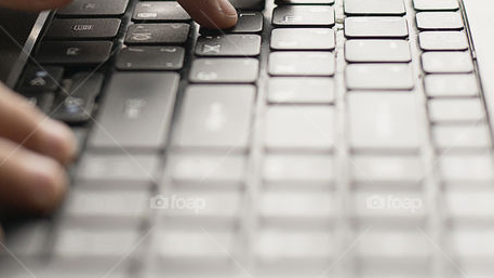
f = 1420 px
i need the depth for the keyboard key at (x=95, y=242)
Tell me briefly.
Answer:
Close to 250mm.
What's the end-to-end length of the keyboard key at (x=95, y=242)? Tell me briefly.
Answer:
My estimate is 15mm.
